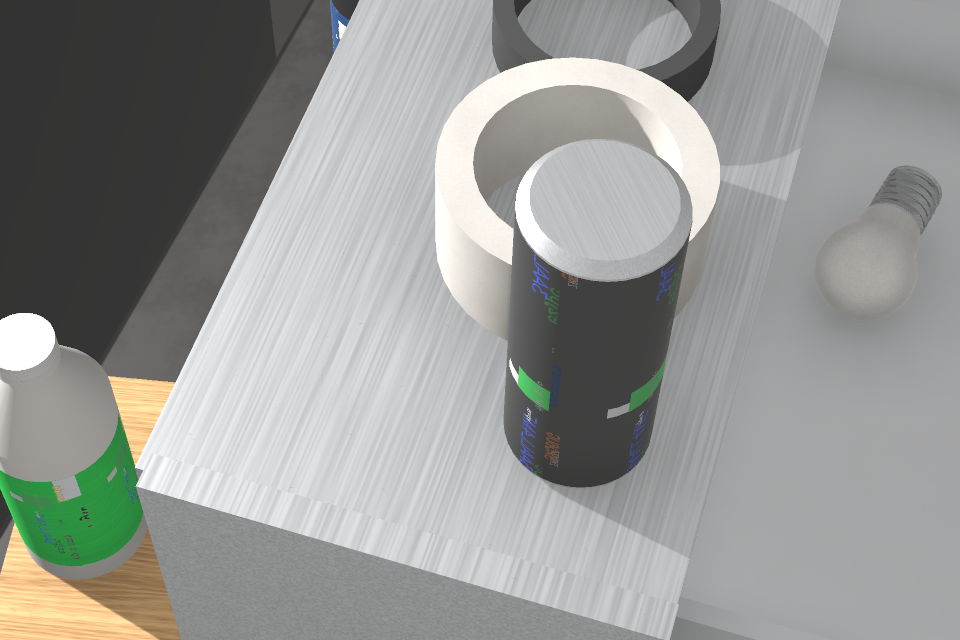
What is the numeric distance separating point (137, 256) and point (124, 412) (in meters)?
0.871

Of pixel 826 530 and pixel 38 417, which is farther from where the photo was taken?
pixel 38 417

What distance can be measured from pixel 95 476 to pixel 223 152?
286mm

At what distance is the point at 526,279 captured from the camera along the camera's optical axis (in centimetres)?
53.7

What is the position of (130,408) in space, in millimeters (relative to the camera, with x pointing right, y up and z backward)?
(-187, -47, -950)

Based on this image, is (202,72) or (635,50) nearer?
(635,50)

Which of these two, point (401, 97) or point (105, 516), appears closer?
point (401, 97)

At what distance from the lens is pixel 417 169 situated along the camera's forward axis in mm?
704

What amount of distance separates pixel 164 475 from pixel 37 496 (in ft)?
0.723

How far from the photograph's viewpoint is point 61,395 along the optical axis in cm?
78.8

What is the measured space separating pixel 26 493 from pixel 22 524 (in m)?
0.043

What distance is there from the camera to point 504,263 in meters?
0.621

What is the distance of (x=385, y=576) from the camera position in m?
0.619

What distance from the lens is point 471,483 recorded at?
2.051 feet

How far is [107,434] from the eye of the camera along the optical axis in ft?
2.674

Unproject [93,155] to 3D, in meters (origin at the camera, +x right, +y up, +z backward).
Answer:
(-0.353, 0.150, -1.624)

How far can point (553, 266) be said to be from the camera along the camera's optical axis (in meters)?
0.519
